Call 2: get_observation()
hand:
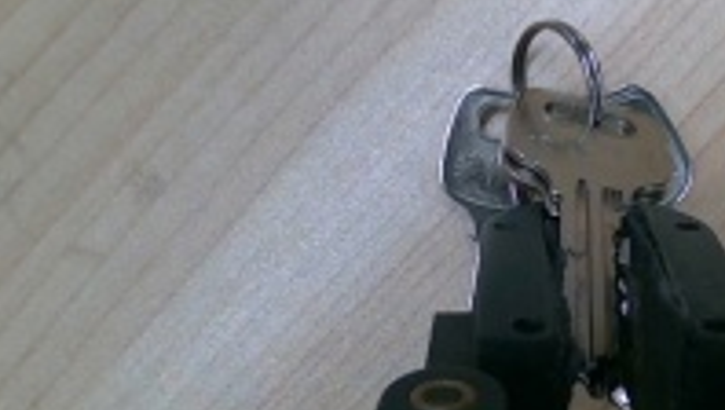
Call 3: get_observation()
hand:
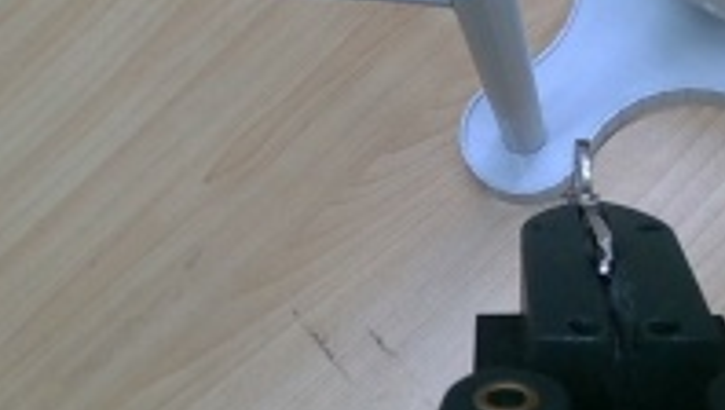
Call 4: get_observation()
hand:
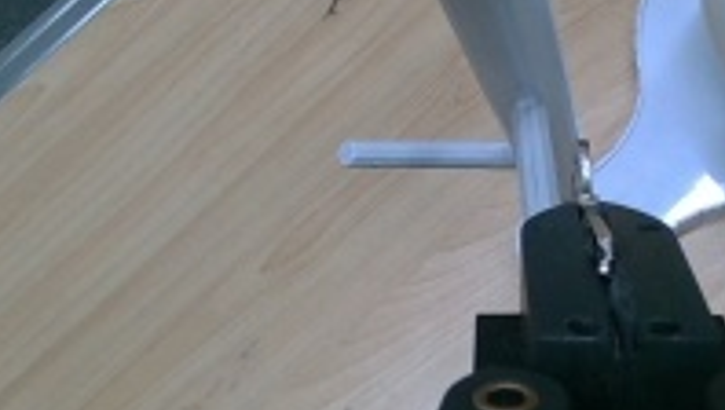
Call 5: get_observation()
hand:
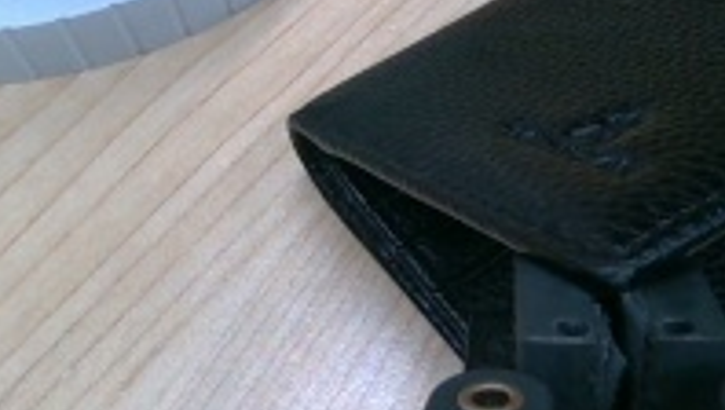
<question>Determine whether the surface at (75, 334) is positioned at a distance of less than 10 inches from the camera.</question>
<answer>yes</answer>
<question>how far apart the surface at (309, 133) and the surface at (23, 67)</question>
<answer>approx 3.0 inches</answer>
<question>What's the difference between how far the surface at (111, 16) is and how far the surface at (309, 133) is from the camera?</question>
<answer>The surface at (111, 16) is farther by 1.6 inches.</answer>
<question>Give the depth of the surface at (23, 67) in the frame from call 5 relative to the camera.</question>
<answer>6.8 inches, roughly.</answer>
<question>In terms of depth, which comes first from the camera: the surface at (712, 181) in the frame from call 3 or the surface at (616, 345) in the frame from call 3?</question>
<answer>The surface at (616, 345) in the frame from call 3, I think.</answer>
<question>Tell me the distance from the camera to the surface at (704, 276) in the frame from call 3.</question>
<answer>The camera is 12.5 inches from the surface at (704, 276) in the frame from call 3.</answer>
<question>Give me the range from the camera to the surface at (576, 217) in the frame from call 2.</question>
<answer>Maybe 3.9 inches.</answer>
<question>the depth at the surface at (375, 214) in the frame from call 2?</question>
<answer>5.2 inches from the camera.</answer>
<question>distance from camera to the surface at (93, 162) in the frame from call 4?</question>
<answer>Roughly 17.2 inches.</answer>
